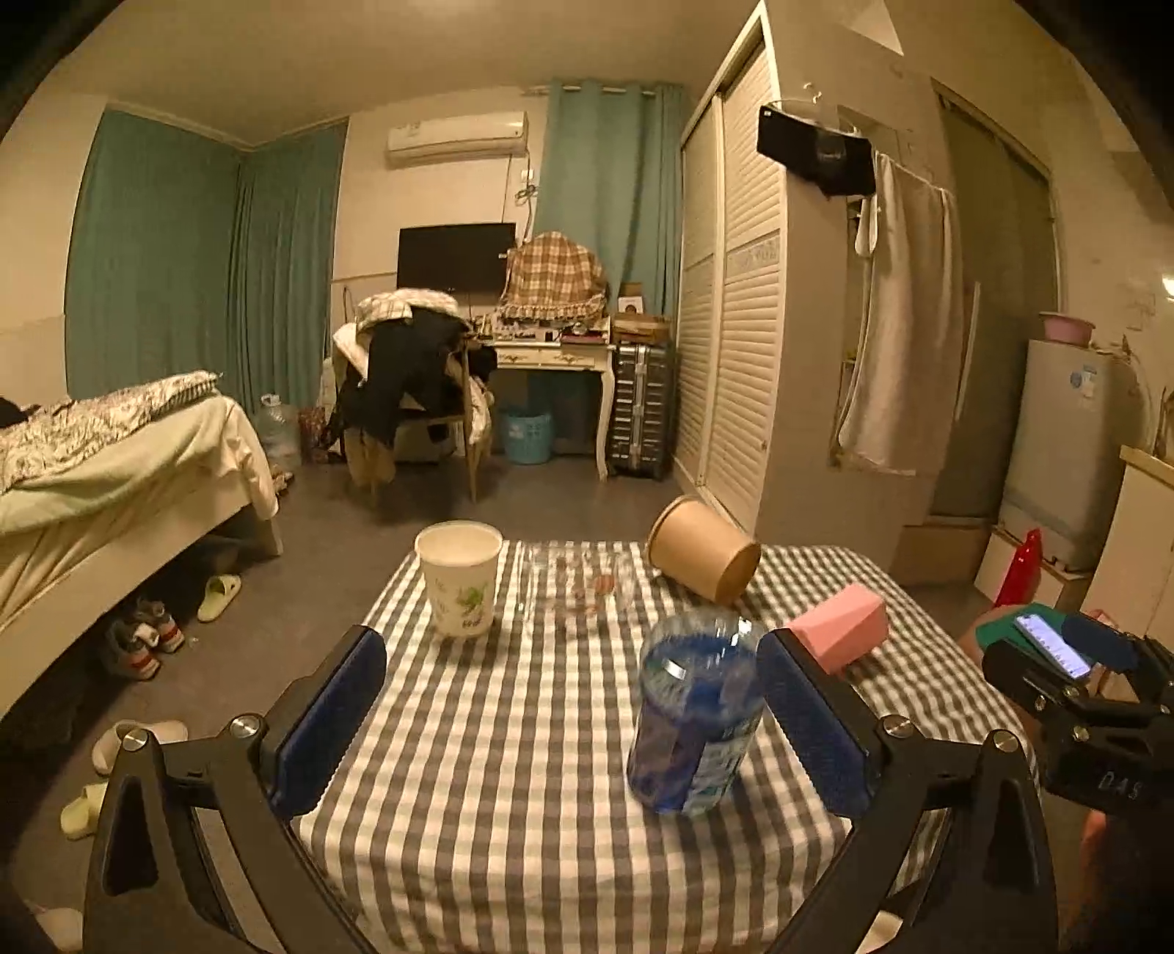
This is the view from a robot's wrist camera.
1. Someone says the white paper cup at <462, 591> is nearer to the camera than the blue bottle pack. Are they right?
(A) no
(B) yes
(A)
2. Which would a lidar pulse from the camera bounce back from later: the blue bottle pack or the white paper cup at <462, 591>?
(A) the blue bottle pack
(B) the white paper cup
(B)
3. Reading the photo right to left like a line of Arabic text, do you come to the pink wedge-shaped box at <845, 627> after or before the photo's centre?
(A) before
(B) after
(A)
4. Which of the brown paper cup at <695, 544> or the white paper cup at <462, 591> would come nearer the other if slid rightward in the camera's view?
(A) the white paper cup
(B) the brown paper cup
(A)
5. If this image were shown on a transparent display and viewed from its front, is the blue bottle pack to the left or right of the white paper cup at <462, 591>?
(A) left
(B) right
(B)
